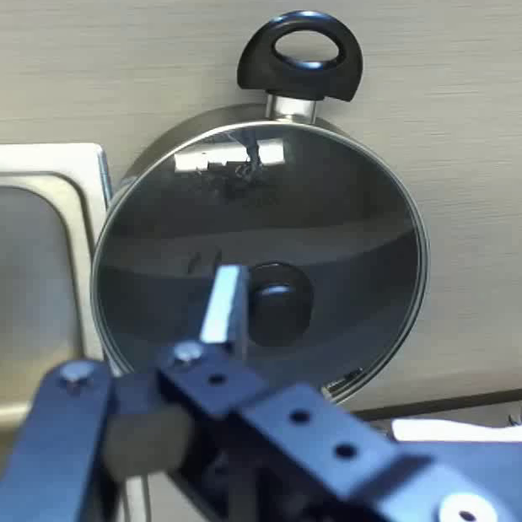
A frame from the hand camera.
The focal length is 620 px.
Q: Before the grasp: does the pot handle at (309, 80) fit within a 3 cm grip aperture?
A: no
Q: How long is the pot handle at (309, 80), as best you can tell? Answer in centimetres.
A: about 7.9 cm
